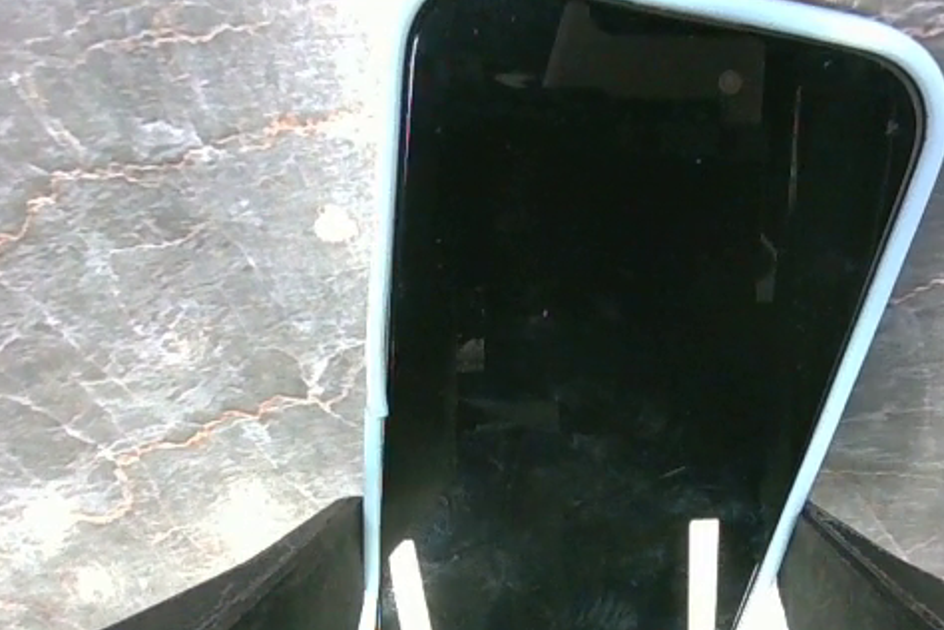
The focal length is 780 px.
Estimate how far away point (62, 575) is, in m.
0.19
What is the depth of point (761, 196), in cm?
11.2
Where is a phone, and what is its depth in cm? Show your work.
Pixel: (610, 345)
Edges: (366, 320), (841, 415)
Size in the image = √((841 - 366)² + (415 - 320)²) = 484 px
Actual size ≈ 7.9 cm
Depth = focal length · actual size / size in the image = 780 · 7.9 / 484 = 12.7 cm
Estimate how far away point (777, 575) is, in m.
0.14
